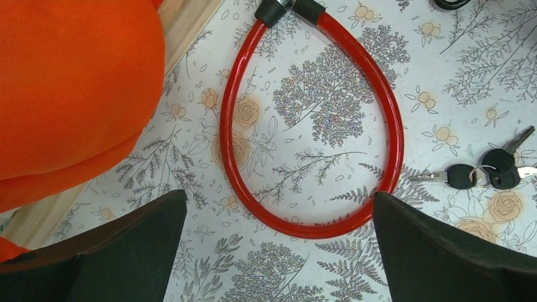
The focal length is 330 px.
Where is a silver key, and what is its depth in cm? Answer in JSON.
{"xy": [516, 142], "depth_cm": 27.4}
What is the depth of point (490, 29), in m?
0.278
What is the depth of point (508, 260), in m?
0.071
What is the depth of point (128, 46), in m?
0.217
